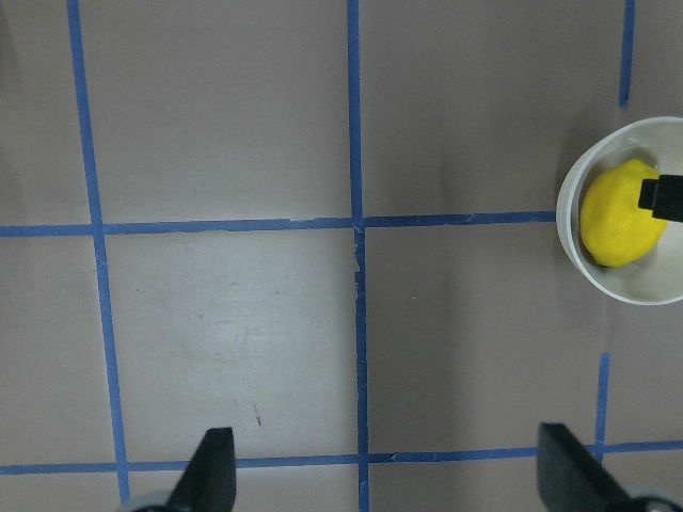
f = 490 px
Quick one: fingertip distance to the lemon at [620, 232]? Roughly 34.0 cm.
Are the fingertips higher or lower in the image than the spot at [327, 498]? The fingertips are higher in the image.
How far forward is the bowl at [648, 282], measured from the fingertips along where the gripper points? Roughly 27.9 cm ahead of the tips.
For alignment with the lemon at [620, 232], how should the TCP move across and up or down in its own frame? You'd move 21.4 cm right and 5.0 cm up.
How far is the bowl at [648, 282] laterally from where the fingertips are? Around 25.3 cm right.
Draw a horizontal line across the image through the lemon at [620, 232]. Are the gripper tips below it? Yes.
